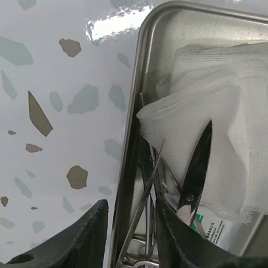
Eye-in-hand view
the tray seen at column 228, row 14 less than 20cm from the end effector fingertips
yes
